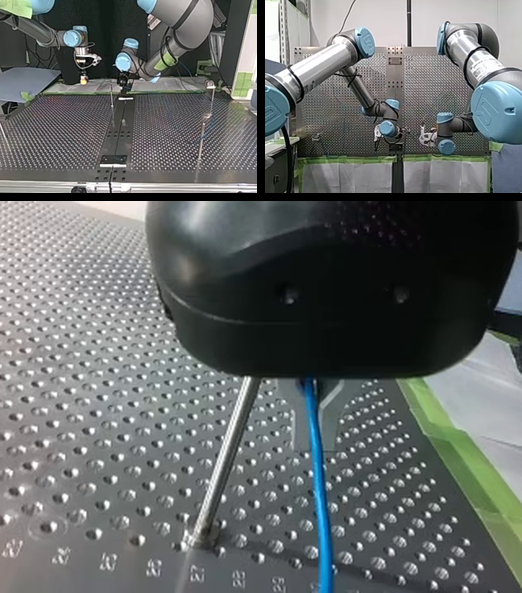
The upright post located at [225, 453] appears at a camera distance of 22.4 cm.
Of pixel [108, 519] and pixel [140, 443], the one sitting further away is pixel [140, 443].
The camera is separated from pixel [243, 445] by 33.2 cm.
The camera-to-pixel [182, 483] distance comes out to 28.1 cm.
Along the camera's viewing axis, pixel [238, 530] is 26.2 cm out.
